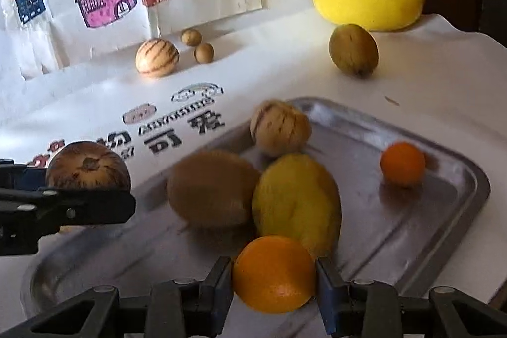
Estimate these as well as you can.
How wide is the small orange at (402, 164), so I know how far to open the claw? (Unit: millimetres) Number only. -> 34
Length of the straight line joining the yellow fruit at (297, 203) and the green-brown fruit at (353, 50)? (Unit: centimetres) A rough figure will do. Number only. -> 24
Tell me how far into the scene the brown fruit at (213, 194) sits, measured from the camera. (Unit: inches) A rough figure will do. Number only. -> 9
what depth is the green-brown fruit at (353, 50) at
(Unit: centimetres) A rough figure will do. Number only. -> 37
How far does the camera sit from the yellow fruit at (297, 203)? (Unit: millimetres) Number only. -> 192
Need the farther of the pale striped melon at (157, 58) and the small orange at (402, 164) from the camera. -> pale striped melon
